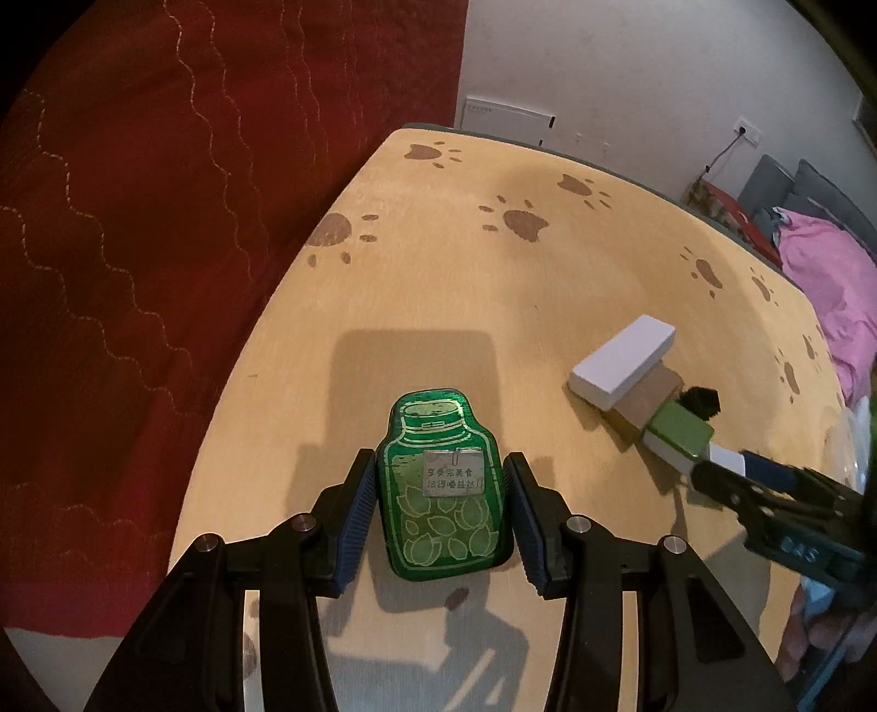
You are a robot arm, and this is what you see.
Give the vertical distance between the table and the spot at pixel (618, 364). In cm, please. ~1.9 cm
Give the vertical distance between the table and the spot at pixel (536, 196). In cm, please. ~0.0 cm
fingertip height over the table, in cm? ~3.4 cm
